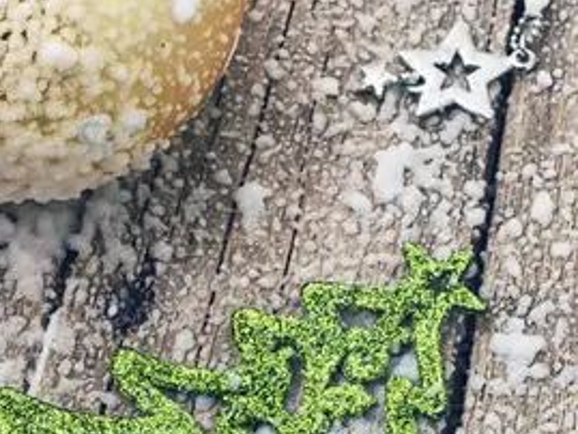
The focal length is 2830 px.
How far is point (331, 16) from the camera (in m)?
0.478
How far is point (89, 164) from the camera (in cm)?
43.0
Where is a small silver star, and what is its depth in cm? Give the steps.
Position in the image: (448, 87)
Opposite edges: (400, 59), (506, 74)
Size in pixels = √((506 - 400)² + (74 - 59)²) = 107 px
True size ≈ 1.8 cm
Distance = focal length × true size / size in pixels = 2830 × 1.8 / 107 = 47.6 cm
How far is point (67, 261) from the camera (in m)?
0.462
